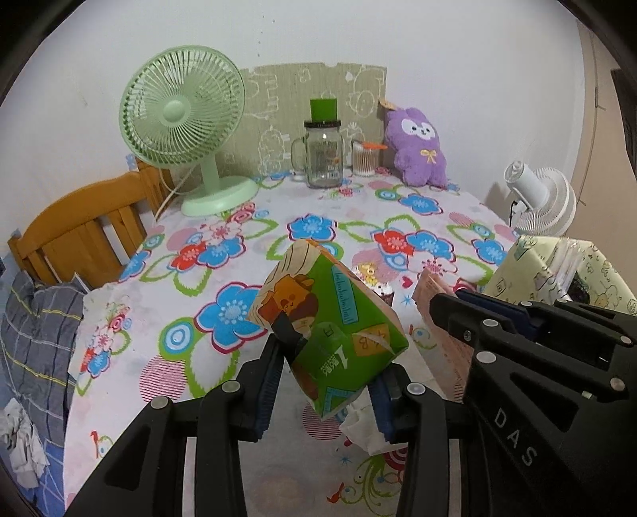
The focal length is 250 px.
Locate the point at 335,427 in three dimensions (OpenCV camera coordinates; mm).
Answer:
(10, 110, 157)

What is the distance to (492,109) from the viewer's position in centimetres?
48.0

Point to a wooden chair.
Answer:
(80,238)

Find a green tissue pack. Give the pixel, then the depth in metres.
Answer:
(330, 325), 0.095 metres

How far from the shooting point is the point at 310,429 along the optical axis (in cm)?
15.6

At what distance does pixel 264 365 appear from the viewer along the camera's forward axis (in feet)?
0.29

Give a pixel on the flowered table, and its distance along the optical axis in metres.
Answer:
[223,254], 0.318 metres

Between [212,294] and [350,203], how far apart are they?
27.9 cm

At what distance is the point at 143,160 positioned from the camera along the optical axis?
0.973ft

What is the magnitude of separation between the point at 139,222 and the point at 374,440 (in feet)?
2.39

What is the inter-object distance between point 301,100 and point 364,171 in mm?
229

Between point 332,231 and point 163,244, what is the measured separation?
0.28 meters

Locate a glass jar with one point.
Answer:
[322,155]

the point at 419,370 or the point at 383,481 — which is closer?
the point at 383,481

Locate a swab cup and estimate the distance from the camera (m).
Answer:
(364,158), 0.497 m

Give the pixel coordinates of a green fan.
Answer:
[183, 111]

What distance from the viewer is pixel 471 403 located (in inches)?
2.41

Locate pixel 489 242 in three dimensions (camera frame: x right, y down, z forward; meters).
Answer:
(0.271, -0.057, 0.324)

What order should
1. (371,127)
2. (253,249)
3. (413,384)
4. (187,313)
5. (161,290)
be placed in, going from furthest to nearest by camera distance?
1. (371,127)
2. (253,249)
3. (161,290)
4. (187,313)
5. (413,384)

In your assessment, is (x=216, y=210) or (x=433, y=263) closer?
(x=433, y=263)

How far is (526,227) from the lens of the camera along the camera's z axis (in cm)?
56.4

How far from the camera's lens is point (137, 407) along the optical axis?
0.15 m

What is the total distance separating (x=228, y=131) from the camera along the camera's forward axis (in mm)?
320
